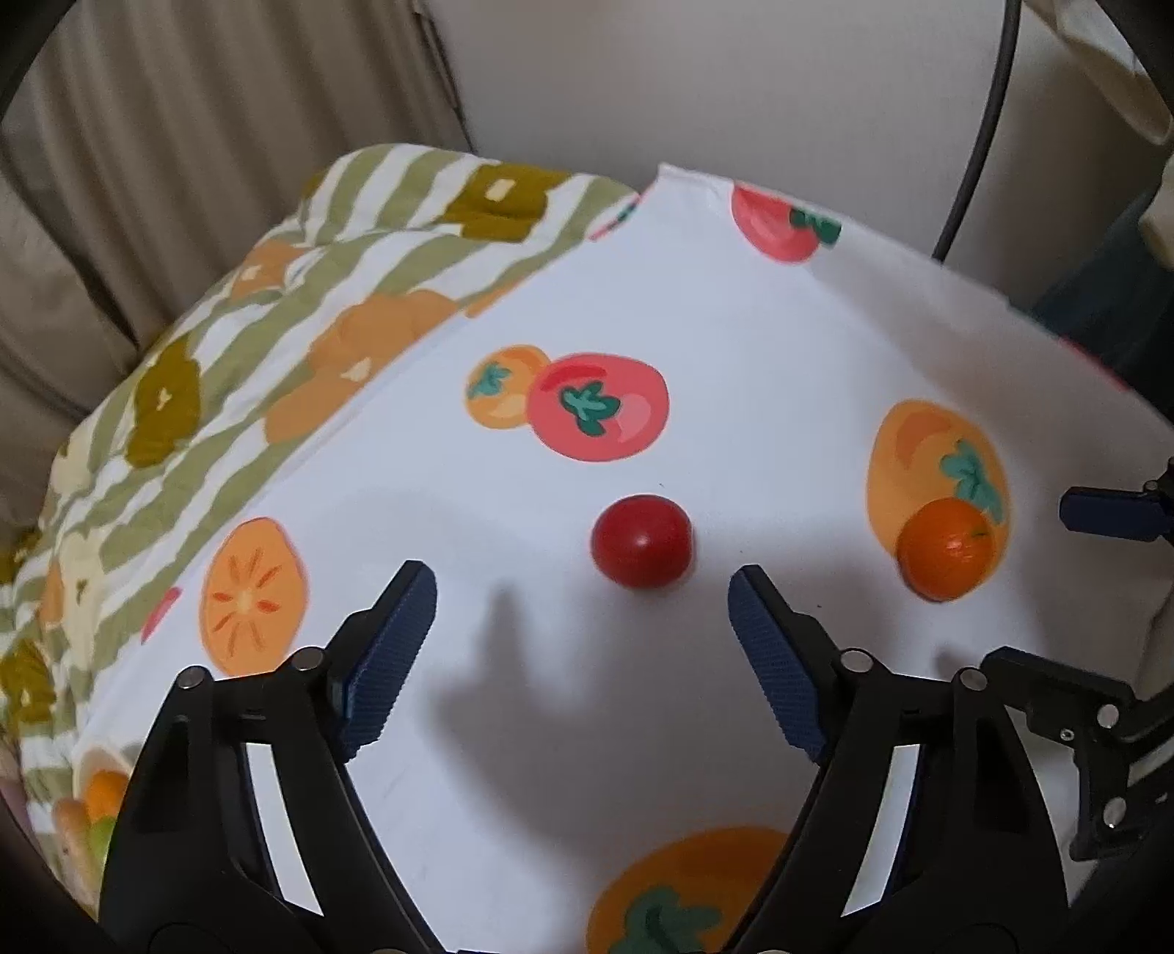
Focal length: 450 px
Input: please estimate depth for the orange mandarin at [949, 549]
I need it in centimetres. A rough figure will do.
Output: About 11 centimetres.
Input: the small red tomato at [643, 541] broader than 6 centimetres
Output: no
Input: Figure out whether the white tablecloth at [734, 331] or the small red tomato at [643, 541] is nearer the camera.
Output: The small red tomato is closer to the camera.
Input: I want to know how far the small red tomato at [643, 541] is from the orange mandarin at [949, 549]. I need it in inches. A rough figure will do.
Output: Approximately 4 inches.
